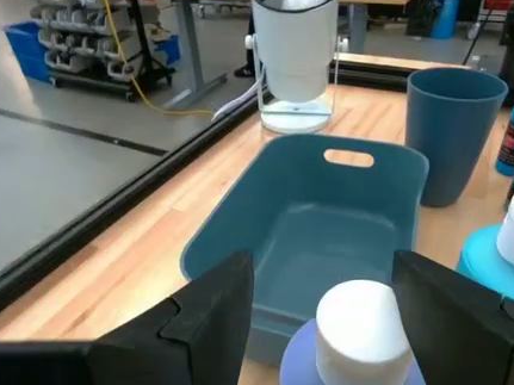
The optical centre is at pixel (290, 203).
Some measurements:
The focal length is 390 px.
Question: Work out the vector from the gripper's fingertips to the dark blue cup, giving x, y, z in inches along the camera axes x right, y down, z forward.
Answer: (4.9, -3.5, 8.5)

